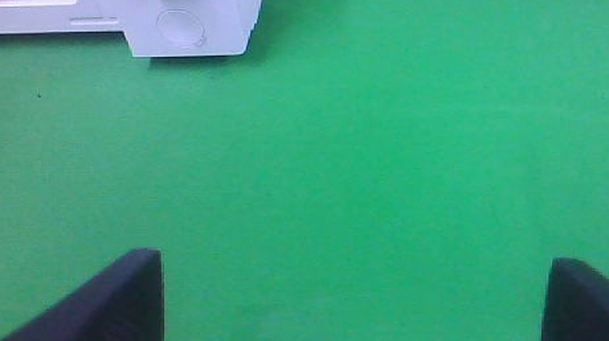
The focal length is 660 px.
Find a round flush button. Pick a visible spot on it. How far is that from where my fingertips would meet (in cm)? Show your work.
Where the fingertips would meet: pixel (360, 299), depth ~ 12.0 cm
Round flush button: pixel (180, 27), depth ~ 50.6 cm
Forward = object depth - fingertip depth = 50.6 - 12.0 = 38.6 cm
Right of the fingertips ~ -13.7 cm
Down from the fingertips ~ -10.8 cm
Straight-line distance = sqrt(forward**2 + right**2 + down**2) = sqrt(38.6**2 + (-13.7)**2 + (-10.8)**2) = 42.4 cm
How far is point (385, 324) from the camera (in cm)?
38.6
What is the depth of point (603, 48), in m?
0.539
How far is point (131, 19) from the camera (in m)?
0.502
